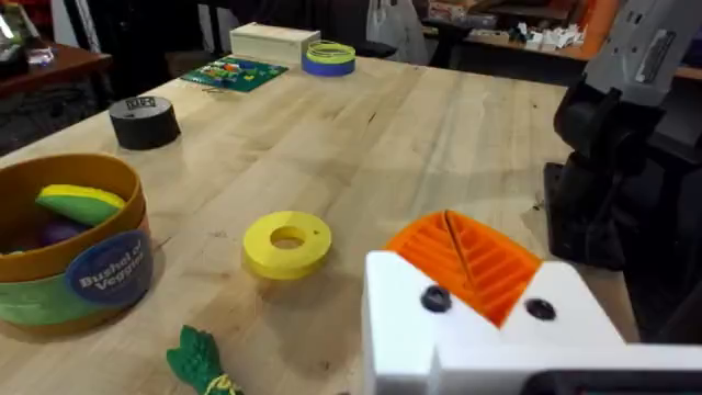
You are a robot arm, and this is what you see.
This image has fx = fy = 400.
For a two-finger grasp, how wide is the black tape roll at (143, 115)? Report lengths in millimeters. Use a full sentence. In reality, the black tape roll at (143, 115) is 82 millimeters wide.
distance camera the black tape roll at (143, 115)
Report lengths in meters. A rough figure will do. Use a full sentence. The black tape roll at (143, 115) appears at a camera distance of 0.56 meters.
